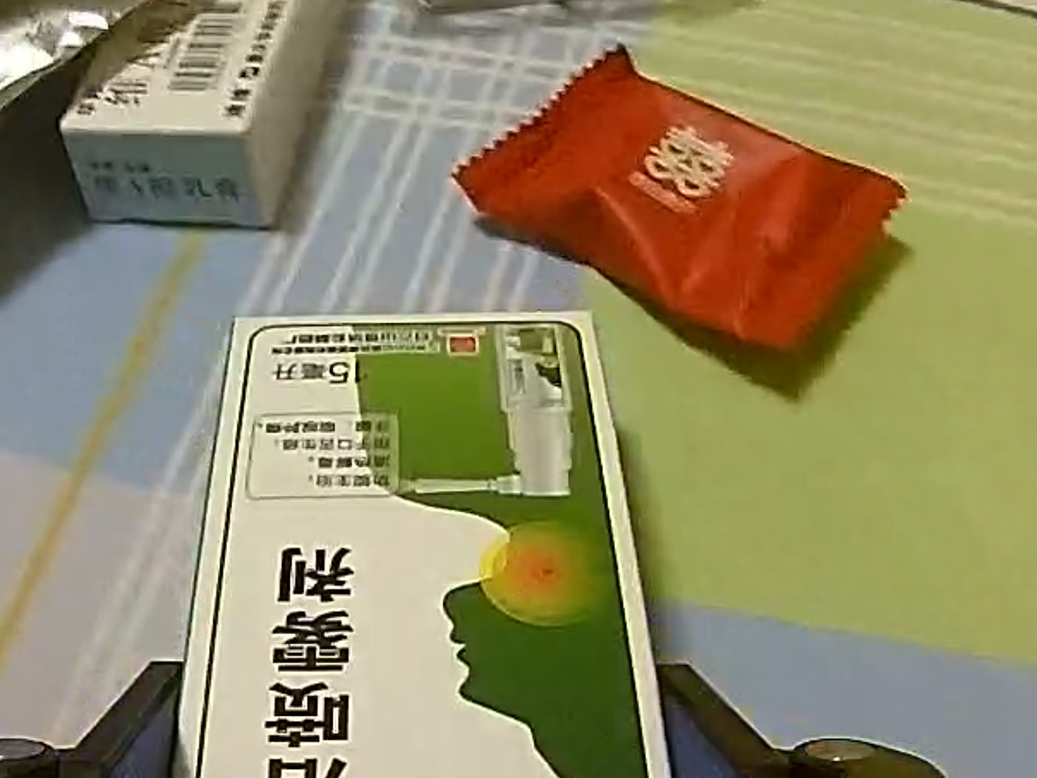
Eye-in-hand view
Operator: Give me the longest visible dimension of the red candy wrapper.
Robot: Approximately 2.7 inches.
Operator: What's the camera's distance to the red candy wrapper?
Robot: It's 8.7 inches away.
